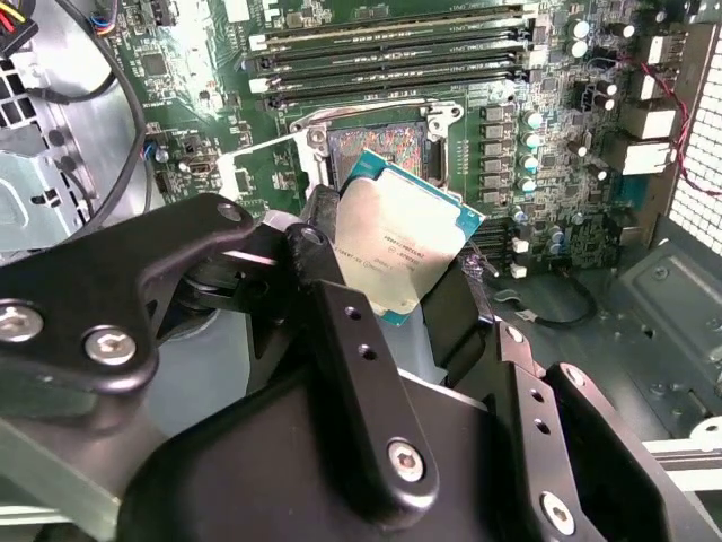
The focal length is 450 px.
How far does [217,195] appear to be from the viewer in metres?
0.106

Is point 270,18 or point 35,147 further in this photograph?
point 270,18

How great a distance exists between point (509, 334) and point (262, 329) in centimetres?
6.5

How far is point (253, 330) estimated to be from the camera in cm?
10.9

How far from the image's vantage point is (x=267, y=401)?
69 mm

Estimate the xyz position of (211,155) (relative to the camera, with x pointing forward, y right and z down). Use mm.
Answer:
(276, -92, -70)

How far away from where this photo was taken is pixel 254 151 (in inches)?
10.87

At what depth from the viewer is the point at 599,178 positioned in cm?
26.9

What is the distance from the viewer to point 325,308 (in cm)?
8.4

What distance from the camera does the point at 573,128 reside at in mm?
266

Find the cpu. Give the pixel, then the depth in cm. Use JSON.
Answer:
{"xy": [401, 244], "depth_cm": 14.6}

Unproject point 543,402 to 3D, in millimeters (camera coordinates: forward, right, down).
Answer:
(93, 38, 28)

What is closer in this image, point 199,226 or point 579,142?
point 199,226

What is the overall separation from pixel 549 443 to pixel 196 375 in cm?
23.4

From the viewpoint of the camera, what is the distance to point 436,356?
0.138 m

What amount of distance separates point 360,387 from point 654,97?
10.27 inches

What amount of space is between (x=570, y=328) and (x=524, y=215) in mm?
77
